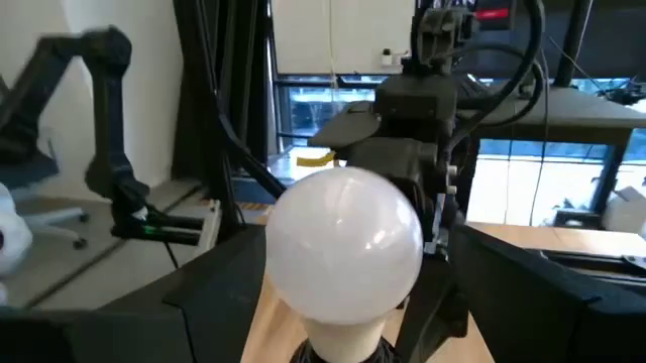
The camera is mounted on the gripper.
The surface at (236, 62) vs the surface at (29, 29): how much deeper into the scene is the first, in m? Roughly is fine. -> 0.73 m
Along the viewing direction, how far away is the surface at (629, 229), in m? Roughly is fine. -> 1.91 m
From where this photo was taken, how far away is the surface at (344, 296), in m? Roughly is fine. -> 0.11 m
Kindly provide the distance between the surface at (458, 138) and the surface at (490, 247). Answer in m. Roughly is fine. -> 0.20 m
